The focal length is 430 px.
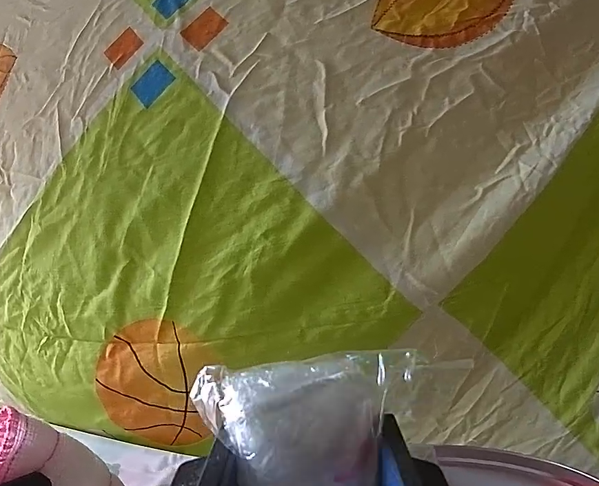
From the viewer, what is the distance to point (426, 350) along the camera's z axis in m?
0.353

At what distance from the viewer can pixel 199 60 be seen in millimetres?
369

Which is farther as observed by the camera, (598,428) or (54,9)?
(54,9)

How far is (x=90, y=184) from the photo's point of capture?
385 mm

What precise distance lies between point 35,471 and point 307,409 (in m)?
0.154

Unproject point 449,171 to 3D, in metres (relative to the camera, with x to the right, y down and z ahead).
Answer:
(0.123, -0.063, 0.335)

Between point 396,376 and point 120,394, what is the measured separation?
36.9 cm

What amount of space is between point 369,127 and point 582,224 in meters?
0.214

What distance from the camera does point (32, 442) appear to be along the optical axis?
15.4cm

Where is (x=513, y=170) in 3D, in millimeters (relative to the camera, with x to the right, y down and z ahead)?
(179, -68, 324)

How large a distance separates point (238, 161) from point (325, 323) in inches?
6.22

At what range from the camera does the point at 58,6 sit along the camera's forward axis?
407 millimetres

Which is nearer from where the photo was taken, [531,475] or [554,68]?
[531,475]

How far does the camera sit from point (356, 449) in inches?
3.80

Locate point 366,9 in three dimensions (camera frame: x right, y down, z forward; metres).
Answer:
(0.059, -0.218, 0.345)

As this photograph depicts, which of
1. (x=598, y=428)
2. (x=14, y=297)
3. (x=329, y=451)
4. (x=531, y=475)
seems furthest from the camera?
(x=14, y=297)

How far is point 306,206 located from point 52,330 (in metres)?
0.301

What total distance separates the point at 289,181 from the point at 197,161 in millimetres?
85

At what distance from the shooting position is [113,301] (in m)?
0.378

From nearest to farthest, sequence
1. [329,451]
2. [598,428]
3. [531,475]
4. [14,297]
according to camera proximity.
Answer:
[329,451] → [531,475] → [598,428] → [14,297]

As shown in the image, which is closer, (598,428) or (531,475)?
(531,475)

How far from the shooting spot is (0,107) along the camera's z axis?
1.372 feet

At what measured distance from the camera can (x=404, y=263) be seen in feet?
1.119
